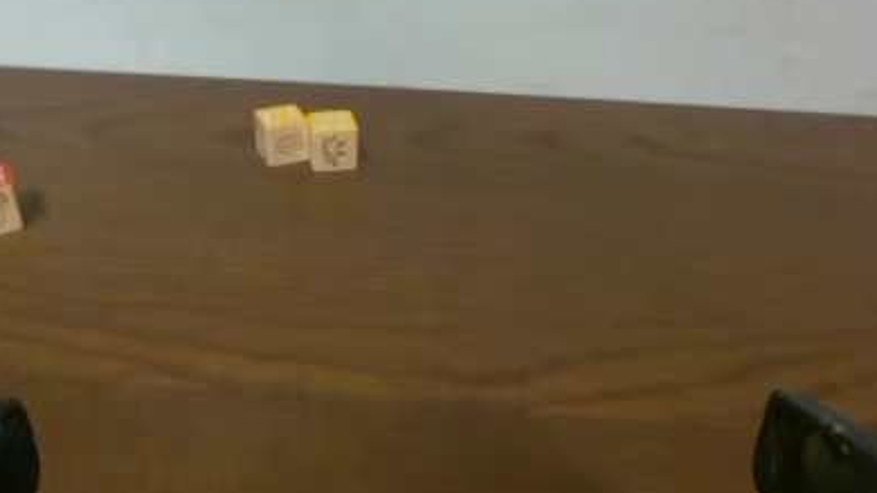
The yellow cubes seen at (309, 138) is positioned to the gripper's left.
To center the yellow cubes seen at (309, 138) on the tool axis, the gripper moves 49 millimetres left and 95 millimetres down.
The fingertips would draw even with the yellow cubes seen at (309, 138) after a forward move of 374 millimetres.
